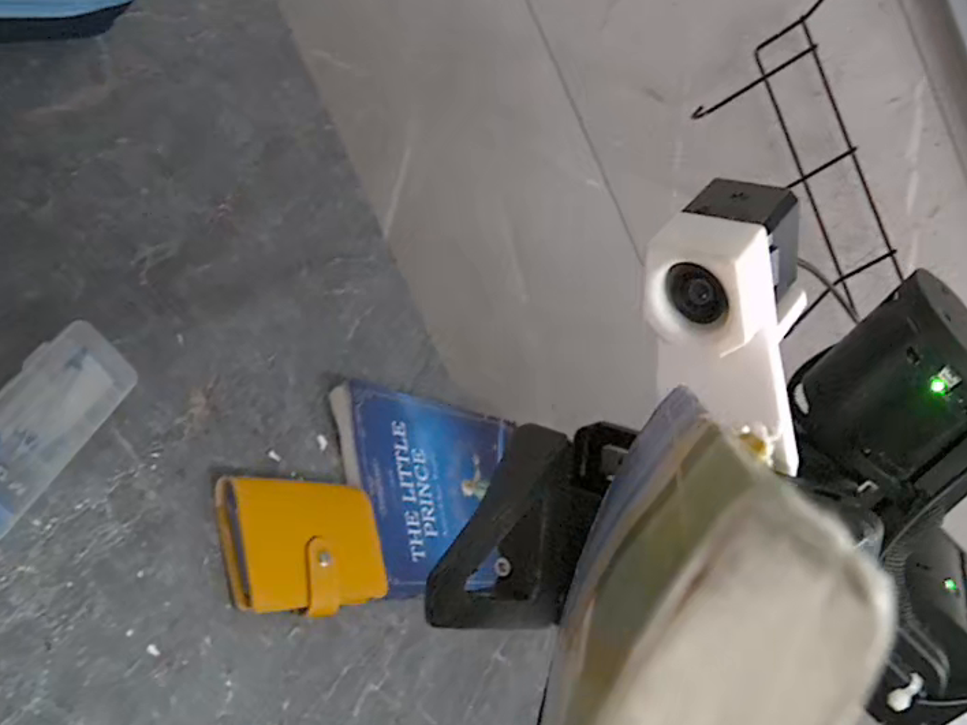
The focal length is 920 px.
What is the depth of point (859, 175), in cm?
68.6
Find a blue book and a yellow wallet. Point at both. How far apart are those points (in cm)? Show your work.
Blue book: pixel (424, 452), depth ≈ 70.5 cm
Yellow wallet: pixel (295, 533), depth ≈ 55.7 cm
Offset in the image plane ≈ 7.2 cm
Depth offset = 70.5 - 55.7 = 14.8 cm
Distance = sqrt(offset in the image plane^2 + depth offset^2) = sqrt(7.2^2 + 14.8^2) = 16.5 cm
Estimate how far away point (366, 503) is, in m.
0.616
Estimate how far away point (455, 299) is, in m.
0.844
